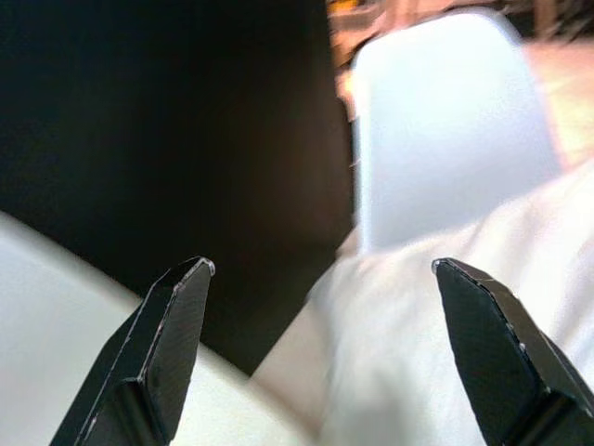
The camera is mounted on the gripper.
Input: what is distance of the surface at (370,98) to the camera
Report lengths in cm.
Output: 50.5 cm
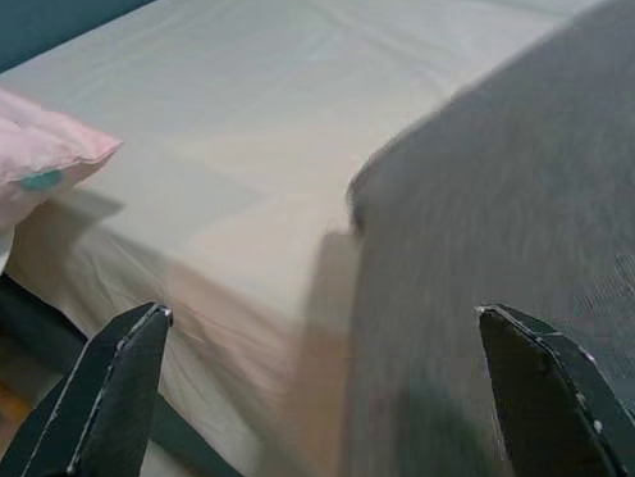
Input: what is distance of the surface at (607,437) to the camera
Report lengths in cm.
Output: 7.0 cm
